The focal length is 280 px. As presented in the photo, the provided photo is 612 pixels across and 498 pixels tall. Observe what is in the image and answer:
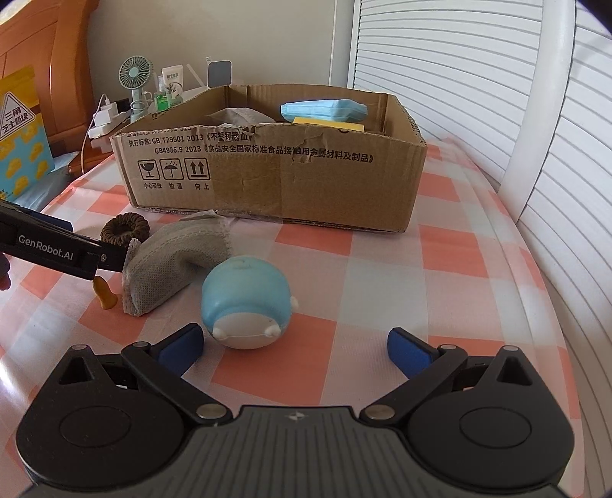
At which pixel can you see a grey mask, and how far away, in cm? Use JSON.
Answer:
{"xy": [177, 262], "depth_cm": 15.8}

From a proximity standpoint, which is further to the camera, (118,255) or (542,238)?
(542,238)

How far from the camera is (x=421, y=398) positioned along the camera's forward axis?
61 mm

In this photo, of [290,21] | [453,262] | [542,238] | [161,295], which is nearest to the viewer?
[161,295]

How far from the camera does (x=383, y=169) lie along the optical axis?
0.177 meters

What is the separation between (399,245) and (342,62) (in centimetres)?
89.6

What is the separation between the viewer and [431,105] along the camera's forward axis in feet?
1.533

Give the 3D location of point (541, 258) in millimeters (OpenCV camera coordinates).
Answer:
(295, -5, 251)

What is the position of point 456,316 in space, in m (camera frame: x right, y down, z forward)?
(0.101, 0.034, 0.161)

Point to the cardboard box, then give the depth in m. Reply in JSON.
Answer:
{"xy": [275, 172], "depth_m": 0.194}

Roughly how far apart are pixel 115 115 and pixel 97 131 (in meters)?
0.067

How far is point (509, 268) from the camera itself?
19.3 centimetres

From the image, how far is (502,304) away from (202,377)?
0.657 feet

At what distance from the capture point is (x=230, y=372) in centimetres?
13.7

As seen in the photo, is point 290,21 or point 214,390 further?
point 290,21

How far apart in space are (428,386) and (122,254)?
0.188 meters

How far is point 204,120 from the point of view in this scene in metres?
0.336

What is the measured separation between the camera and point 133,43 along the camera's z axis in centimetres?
61.2

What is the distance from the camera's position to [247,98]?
1.229ft
